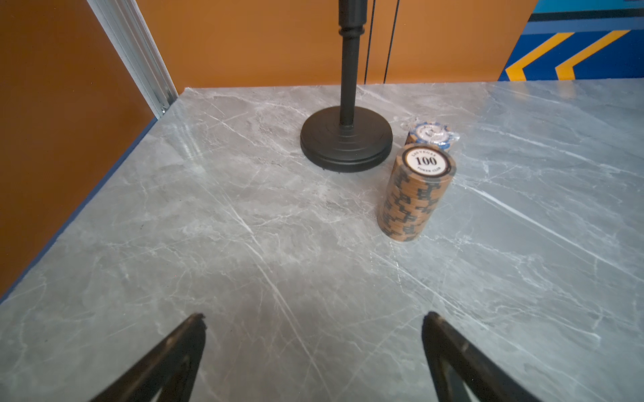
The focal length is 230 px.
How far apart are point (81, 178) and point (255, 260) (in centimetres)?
24.2

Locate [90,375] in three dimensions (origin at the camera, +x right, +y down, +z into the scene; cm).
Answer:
(-14.6, 10.9, 14.7)

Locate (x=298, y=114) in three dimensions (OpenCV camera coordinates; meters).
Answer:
(-0.024, -0.115, 0.336)

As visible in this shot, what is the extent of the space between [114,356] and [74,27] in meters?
0.355

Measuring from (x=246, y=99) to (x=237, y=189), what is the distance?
0.195 m

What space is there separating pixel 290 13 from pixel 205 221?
1.048 feet

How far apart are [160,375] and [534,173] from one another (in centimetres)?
33.8

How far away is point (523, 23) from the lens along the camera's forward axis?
1.149ft

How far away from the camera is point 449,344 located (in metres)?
0.079

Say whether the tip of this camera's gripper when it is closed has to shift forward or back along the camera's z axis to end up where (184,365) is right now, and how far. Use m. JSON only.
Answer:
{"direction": "back", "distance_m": 0.018}

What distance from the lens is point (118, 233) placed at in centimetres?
21.7

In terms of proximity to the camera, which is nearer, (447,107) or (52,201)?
(52,201)

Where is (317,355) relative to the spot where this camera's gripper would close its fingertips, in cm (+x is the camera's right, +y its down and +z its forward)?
(0.3, 4.6, 5.4)

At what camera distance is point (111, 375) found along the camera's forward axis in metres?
0.147

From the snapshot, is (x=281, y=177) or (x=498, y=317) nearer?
(x=498, y=317)

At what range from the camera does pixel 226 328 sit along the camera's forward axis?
0.161 meters

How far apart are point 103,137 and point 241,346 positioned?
31.8 centimetres

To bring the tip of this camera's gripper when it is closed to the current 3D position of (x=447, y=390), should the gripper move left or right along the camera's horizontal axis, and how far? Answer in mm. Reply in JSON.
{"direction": "right", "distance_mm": 49}

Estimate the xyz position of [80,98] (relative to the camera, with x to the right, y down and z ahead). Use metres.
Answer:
(-0.284, -0.112, 0.274)

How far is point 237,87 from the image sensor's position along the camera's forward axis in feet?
1.316

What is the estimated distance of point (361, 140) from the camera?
10.16 inches

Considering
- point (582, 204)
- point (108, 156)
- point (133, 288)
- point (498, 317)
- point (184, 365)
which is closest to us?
point (184, 365)

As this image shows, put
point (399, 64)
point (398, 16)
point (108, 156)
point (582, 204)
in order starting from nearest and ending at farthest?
point (582, 204)
point (108, 156)
point (398, 16)
point (399, 64)

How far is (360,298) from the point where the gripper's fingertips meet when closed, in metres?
0.085

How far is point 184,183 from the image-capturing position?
0.256m

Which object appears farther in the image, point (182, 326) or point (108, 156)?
point (108, 156)

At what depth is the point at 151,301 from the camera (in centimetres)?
17.5
